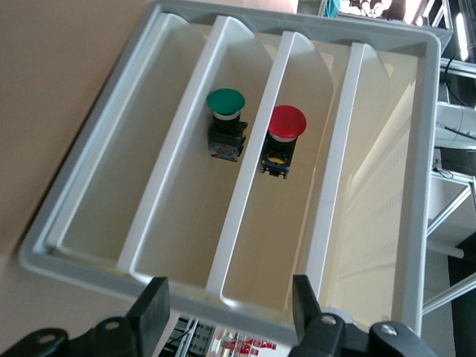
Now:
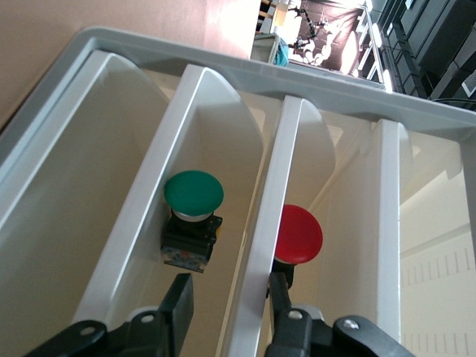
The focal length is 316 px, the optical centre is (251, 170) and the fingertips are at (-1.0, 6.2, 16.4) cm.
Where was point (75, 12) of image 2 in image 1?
out of view
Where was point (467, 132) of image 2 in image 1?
[420, 47]
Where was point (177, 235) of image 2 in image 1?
[217, 132]
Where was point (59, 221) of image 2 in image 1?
[145, 127]
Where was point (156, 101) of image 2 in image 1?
[200, 44]
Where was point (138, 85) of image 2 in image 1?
[188, 34]
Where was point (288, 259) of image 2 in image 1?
[284, 136]
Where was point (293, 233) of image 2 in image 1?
[287, 122]
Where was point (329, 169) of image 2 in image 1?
[329, 90]
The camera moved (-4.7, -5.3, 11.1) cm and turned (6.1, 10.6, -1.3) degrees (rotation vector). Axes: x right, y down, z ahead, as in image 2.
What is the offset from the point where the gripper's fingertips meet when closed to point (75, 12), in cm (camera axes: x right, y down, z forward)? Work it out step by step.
In image 1: out of view, so can't triangulate
Depth by eye ≈ 20.5 cm
Right of the camera ≈ -11.6 cm
Down from the camera ≈ -10.4 cm
Offset = (right, down, depth) - fingertips = (-11.6, -10.4, 20.5) - (-1.0, 6.2, 16.4) = (-10.6, -16.6, 4.1) cm
Between the fingers? no
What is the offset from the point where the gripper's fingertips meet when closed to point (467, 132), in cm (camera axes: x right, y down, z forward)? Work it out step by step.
In image 1: (420, 47)
Lens distortion: small
Without the rotation = (420, 47) rotated by (-6.1, -10.6, 1.3) degrees = (349, 95)
Shift in x = 349 - 467 = -118 px
Pixels from centre = 349 - 251 = 98 px
Depth = (focal length × move right - pixels from centre × move ahead) / shift = (316 × (-4.7) - 98 × 11.1) / (-118) = (-1485.2 - 1087.8) / (-118) = -2573 / (-118) = 21.8 cm
Right of the camera = (x - centre x) × depth / focal length = (467 - 251) × 21.8 / 316 = 14.9 cm
Down from the camera = (y - centre y) × depth / focal length = (132 - 170) × 21.8 / 316 = -2.6 cm
Offset = (right, down, depth) - fingertips = (14.9, -2.6, 21.8) - (-1.0, 6.2, 16.4) = (15.9, -8.8, 5.4) cm
Between the fingers? no
